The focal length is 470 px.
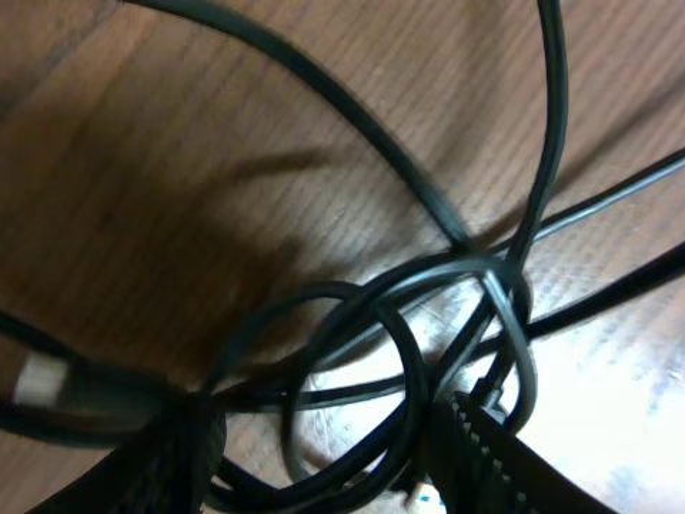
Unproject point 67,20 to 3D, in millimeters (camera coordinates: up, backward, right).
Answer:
(53, -101, -62)

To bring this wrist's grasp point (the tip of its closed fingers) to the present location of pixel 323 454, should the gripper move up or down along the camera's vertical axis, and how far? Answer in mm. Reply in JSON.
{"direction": "down", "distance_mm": 23}

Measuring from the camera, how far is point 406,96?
121 millimetres

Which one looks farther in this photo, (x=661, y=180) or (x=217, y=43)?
(x=661, y=180)

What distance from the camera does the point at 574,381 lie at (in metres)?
0.149

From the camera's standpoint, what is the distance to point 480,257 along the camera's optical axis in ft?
0.421

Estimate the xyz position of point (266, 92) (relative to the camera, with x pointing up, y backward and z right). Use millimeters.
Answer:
(41, -113, -19)

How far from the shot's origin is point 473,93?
0.125m

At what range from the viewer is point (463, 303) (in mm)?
134

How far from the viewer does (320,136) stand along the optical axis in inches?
4.65

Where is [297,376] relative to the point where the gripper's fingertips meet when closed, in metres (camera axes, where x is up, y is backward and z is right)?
(0.002, -0.030, -0.007)

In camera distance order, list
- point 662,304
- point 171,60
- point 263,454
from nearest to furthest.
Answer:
1. point 171,60
2. point 263,454
3. point 662,304

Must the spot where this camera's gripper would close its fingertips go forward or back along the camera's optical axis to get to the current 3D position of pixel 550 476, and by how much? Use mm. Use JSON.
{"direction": "back", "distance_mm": 31}

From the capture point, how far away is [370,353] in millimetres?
131

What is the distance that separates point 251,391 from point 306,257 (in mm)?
39

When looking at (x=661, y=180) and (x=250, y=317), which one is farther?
(x=661, y=180)

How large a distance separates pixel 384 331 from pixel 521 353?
0.134 feet

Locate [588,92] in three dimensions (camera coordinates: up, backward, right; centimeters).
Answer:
(4.7, -13.3, 6.9)

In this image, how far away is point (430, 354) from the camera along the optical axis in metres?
0.135

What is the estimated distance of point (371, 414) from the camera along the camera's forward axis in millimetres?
134

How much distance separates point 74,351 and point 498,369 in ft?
0.380

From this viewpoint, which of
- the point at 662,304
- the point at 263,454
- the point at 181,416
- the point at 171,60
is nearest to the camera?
the point at 181,416

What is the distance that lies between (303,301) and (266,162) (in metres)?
0.038

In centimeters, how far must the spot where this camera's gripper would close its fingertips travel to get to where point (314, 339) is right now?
3.1

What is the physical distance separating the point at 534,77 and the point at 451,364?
0.268ft

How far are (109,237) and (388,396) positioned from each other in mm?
87

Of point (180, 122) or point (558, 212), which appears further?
point (558, 212)
